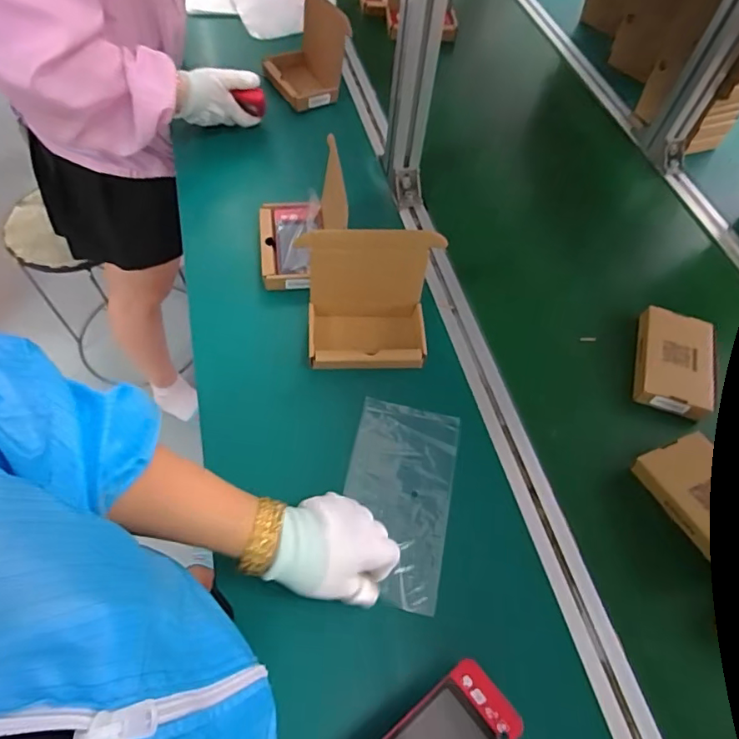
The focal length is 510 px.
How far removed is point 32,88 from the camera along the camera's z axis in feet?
1.92

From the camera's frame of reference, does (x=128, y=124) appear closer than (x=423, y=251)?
No

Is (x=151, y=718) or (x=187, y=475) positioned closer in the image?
(x=151, y=718)

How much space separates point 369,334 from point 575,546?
0.32 metres

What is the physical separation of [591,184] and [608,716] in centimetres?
86.0

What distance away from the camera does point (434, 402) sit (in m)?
0.59

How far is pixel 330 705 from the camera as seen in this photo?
0.45 metres

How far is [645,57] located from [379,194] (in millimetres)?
615

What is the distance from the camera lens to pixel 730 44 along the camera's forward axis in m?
0.74

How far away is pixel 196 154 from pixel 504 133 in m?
0.62

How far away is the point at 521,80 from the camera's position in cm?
106.7

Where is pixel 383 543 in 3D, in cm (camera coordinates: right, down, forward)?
(1.2, 15.2, 44.7)

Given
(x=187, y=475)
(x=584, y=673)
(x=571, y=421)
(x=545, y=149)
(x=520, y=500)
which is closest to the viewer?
(x=187, y=475)

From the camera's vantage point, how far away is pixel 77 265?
1.09m

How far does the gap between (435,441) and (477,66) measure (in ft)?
2.95

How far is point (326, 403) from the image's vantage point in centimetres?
57.9

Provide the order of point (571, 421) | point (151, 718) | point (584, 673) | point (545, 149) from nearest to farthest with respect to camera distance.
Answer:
1. point (151, 718)
2. point (584, 673)
3. point (571, 421)
4. point (545, 149)

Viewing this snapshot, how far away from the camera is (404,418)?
1.880ft

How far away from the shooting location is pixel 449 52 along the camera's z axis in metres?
1.07

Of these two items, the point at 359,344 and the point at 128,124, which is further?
the point at 128,124

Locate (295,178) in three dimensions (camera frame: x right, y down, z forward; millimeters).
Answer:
(-111, -287, 769)

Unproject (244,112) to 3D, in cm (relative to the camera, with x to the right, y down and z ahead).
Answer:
(-19.5, -40.3, 79.9)

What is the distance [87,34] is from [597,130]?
85.1 cm
